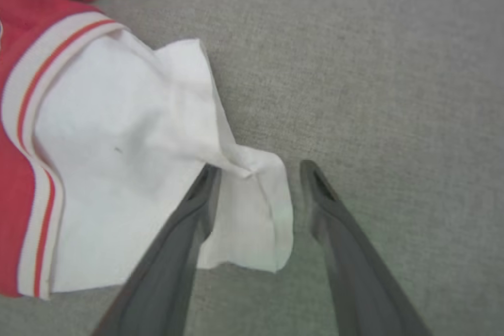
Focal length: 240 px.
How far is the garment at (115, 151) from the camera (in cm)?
11.4
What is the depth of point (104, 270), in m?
0.11
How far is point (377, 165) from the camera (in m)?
0.12
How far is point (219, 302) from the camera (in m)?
0.11
